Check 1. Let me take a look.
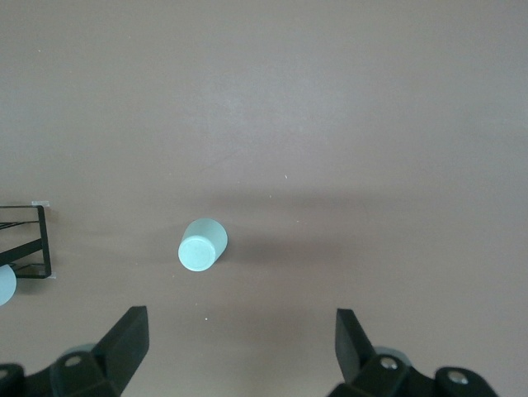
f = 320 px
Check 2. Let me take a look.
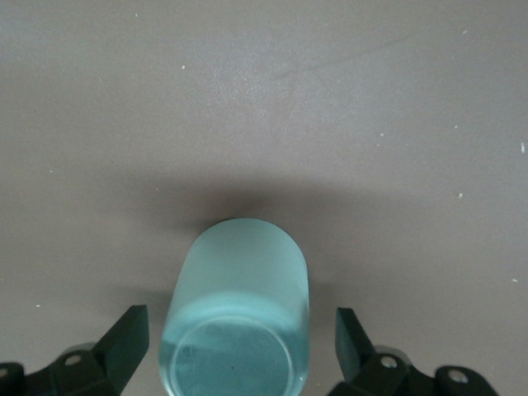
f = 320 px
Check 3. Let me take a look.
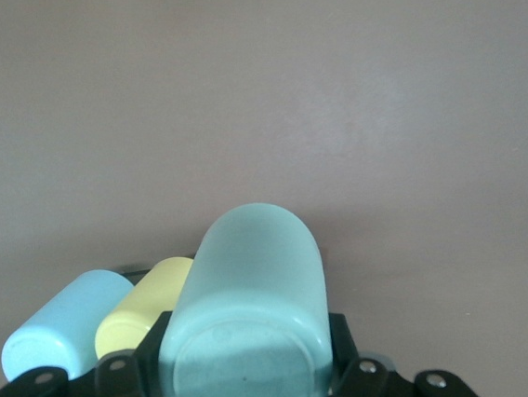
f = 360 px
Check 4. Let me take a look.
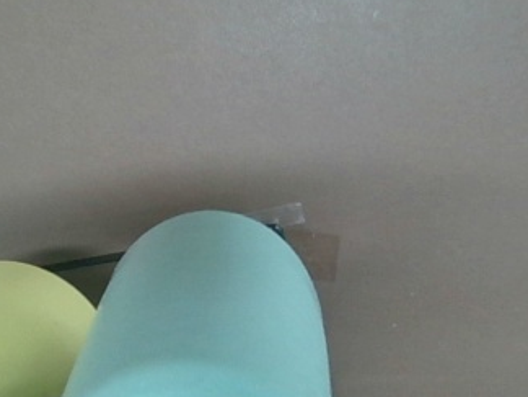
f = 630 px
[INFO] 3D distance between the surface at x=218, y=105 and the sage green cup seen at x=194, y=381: 204 millimeters
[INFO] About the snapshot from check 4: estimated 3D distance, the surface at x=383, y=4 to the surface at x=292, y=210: 105 millimeters
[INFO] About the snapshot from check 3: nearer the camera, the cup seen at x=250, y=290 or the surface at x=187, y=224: the cup seen at x=250, y=290
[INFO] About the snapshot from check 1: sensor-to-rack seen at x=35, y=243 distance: 550 millimeters
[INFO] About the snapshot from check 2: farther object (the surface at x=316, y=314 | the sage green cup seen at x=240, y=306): the surface at x=316, y=314
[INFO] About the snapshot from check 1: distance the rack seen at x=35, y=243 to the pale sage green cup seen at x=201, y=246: 312 millimeters
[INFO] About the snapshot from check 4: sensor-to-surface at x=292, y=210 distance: 306 millimeters
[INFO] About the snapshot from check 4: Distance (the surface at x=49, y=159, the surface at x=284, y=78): 118 millimeters
